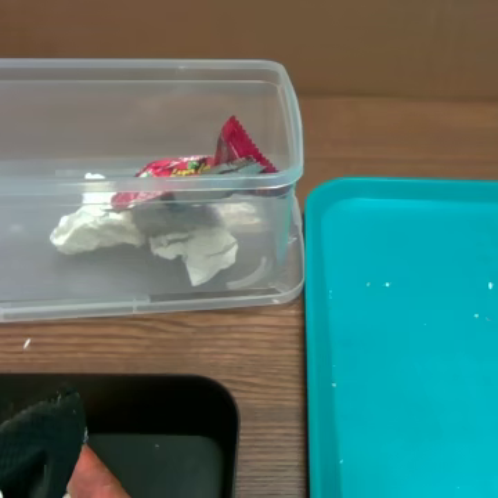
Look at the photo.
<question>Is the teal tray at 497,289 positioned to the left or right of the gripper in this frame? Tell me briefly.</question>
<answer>Hmm, right.</answer>
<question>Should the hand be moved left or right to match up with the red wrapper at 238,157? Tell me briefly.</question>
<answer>Confirmed: left.</answer>
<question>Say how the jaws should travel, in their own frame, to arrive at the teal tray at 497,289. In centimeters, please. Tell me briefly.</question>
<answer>Shift 14.4 cm right, 9.8 cm down and 21.0 cm forward.</answer>
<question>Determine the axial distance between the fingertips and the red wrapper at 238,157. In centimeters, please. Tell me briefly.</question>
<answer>16.8 cm in the pointing direction.</answer>
